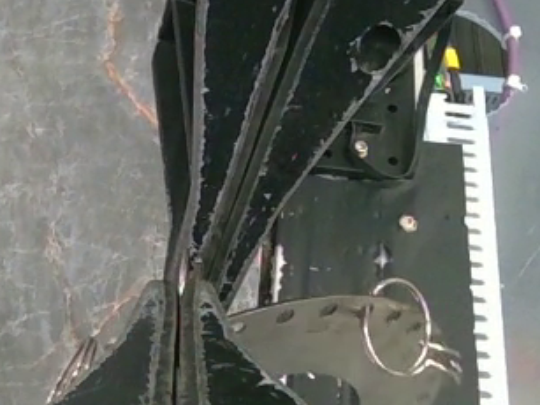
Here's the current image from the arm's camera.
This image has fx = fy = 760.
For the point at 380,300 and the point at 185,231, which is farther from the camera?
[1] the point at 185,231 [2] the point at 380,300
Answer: 2
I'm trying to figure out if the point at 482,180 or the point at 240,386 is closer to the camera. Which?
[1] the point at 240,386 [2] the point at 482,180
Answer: 1
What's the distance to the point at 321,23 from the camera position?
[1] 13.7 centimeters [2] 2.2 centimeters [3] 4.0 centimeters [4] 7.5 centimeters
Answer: 1
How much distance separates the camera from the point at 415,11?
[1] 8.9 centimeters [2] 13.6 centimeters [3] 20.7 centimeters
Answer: 2
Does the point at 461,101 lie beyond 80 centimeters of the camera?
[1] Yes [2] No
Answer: 2
